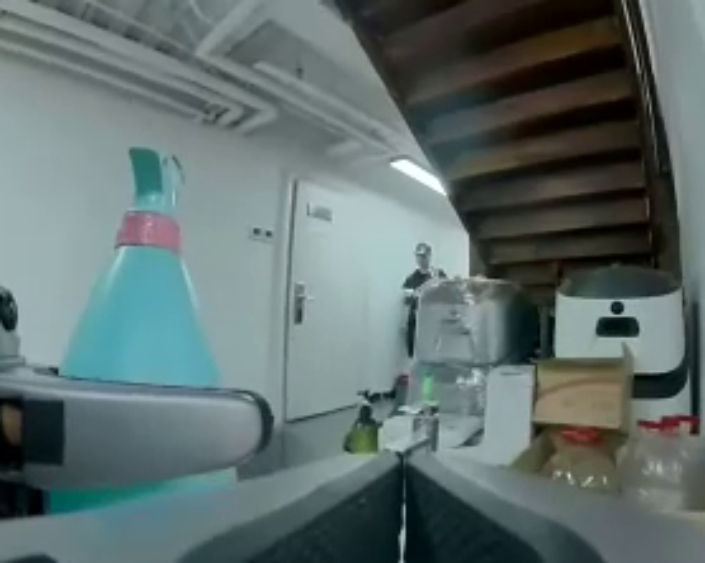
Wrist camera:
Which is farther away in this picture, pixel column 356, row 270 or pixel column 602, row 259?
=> pixel column 356, row 270
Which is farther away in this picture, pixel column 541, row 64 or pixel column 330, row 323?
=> pixel column 330, row 323
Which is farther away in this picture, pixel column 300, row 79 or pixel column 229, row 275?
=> pixel column 229, row 275
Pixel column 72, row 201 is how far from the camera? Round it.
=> roughly 2.1 metres
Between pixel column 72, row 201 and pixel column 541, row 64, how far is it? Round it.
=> roughly 2.7 metres
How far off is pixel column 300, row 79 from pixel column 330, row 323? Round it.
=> roughly 2.0 metres
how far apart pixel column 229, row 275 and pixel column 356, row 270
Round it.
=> roughly 1.2 metres
